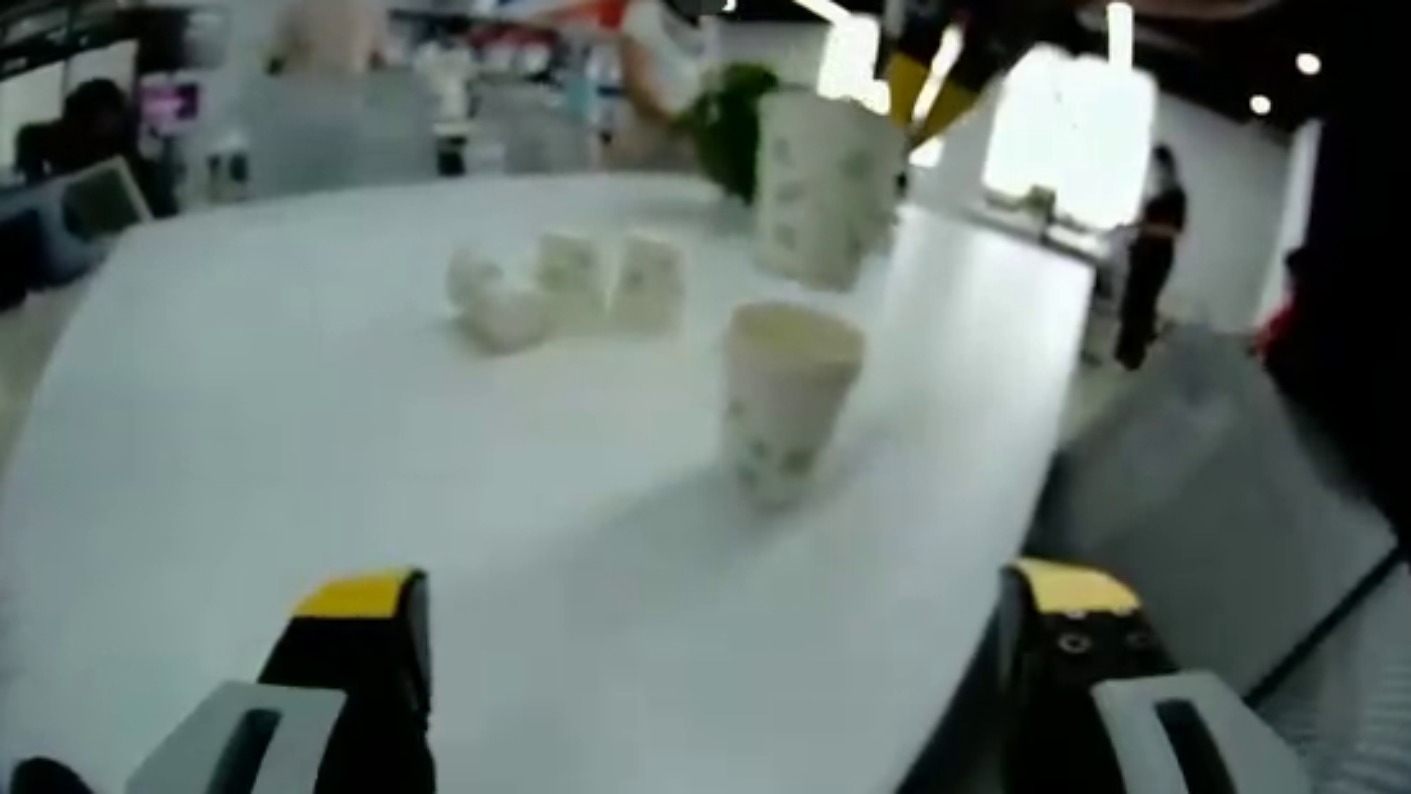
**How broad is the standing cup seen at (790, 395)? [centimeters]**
5.8 cm

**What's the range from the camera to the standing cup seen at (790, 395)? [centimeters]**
The standing cup seen at (790, 395) sits about 24.8 cm away.

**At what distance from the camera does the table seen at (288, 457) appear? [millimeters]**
Roughly 240 mm from the viewpoint.

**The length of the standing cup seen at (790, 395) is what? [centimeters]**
I make the standing cup seen at (790, 395) about 10.0 cm.

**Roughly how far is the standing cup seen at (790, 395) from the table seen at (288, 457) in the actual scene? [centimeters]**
The distance is about 27.8 cm.

